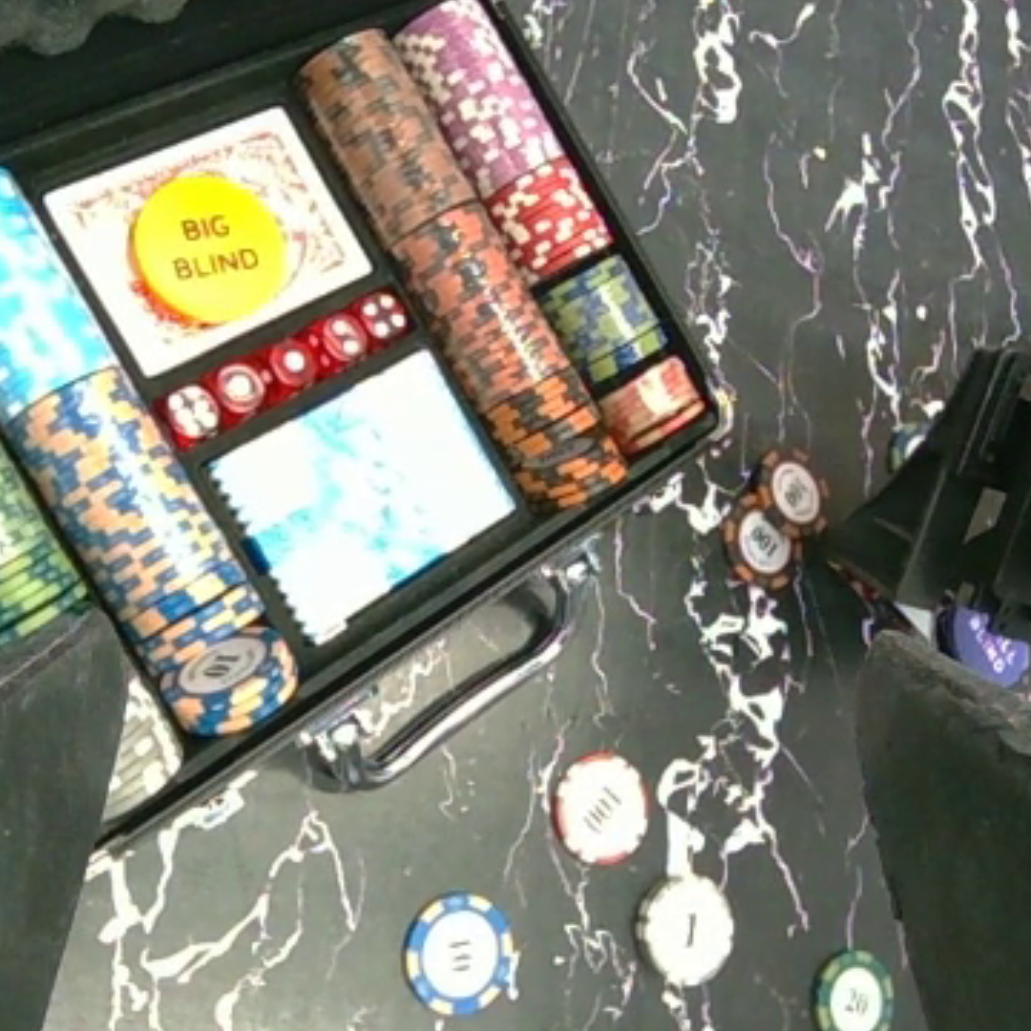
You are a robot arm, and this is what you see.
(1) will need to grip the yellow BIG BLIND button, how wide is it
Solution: I'd put it at 2 inches.
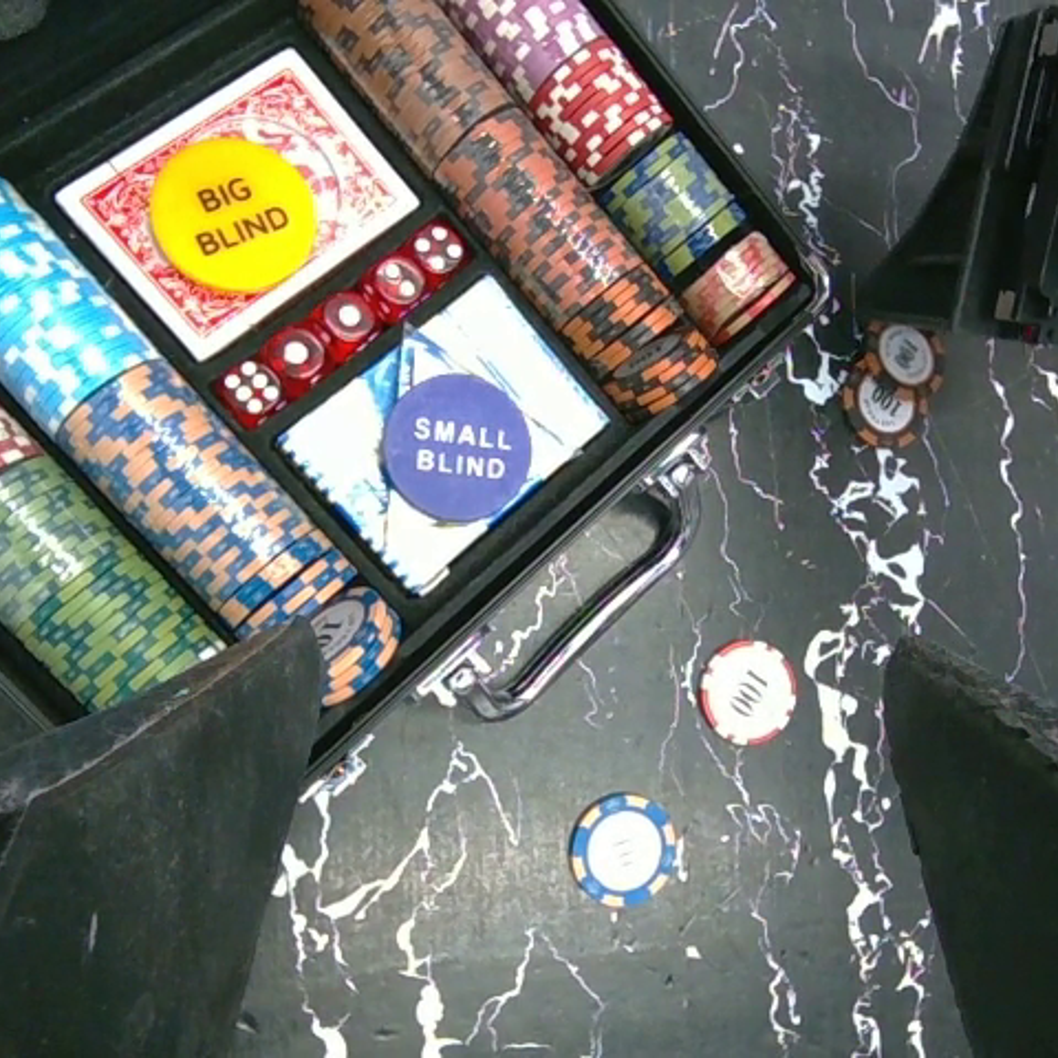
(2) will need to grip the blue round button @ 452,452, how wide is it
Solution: I'd put it at 2 inches.
